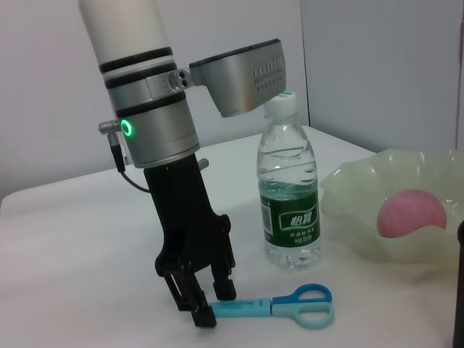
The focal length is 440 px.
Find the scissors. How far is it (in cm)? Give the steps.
Position in the image: (291, 306)
Edge pixels: (231, 317), (331, 303)
Size in pixels = sqrt((331 - 231)^2 + (317 - 303)^2) = 101 px
Actual size ≈ 9.1 cm
Depth = focal length * actual size / size in pixels = 440 * 9.1 / 101 = 39.6 cm
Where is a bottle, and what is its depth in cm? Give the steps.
Position in the image: (287, 170)
Edge pixels: (259, 183), (316, 176)
Size in pixels = sqrt((316 - 259)^2 + (183 - 176)^2) = 57 px
Actual size ≈ 5.6 cm
Depth = focal length * actual size / size in pixels = 440 * 5.6 / 57 = 43.2 cm
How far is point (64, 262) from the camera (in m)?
0.54
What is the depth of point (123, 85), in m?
0.32
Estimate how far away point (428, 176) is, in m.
0.55
